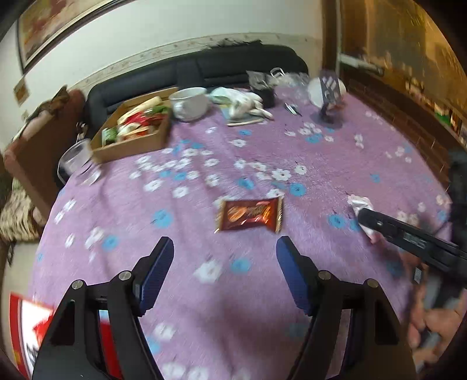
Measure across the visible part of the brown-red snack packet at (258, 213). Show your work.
Physical size ≈ 7.4 cm
Edge pixels: (218, 213), (281, 214)
Size in pixels = sqrt((281 - 218)^2 + (214 - 213)^2) = 63 px
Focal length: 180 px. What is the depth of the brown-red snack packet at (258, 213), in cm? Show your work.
Depth = focal length * physical size / size in pixels = 180 * 7.4 / 63 = 21.1 cm
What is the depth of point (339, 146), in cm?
28.7
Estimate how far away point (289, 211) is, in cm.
20.7
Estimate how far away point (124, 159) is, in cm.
32.6
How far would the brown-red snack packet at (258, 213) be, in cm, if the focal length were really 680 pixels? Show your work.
Depth = focal length * physical size / size in pixels = 680 * 7.4 / 63 = 79.9 cm
